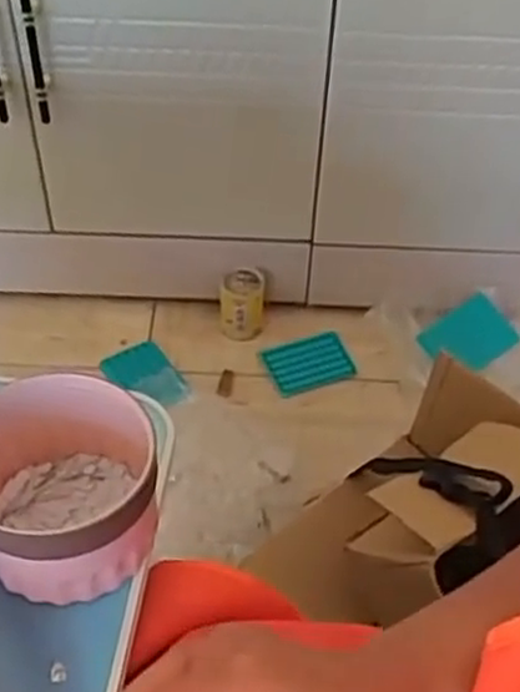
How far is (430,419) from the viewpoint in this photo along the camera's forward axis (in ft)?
3.184

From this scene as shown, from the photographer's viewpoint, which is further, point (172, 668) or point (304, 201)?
point (304, 201)

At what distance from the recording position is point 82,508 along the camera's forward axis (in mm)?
543

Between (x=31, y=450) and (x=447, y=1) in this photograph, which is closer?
(x=31, y=450)

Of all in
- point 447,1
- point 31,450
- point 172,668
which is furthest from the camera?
point 447,1

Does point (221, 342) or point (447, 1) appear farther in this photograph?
point (221, 342)

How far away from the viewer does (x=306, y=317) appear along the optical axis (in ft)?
4.463

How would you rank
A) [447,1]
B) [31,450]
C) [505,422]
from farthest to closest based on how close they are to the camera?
[447,1] > [505,422] > [31,450]

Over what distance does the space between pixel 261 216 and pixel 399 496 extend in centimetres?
64.3

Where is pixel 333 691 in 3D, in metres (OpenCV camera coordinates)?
(0.025, 0.119, 0.295)

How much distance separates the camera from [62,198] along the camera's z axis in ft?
4.066

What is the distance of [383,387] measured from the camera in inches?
50.06

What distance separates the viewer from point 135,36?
1.065m

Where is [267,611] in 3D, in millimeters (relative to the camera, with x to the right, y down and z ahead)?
(5, 171, 554)

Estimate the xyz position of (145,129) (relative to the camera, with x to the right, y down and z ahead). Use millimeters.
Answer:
(-151, -283, 1179)

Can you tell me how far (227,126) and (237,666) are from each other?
0.992 metres

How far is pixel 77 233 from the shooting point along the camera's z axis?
1.283 meters

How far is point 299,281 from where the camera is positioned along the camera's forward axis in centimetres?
131.4

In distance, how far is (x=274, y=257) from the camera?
128.7 cm

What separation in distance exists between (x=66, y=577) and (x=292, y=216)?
3.108ft

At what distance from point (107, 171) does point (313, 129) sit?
28.5 centimetres

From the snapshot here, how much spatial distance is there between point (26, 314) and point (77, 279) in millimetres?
96

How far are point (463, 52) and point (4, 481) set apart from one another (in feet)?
2.525
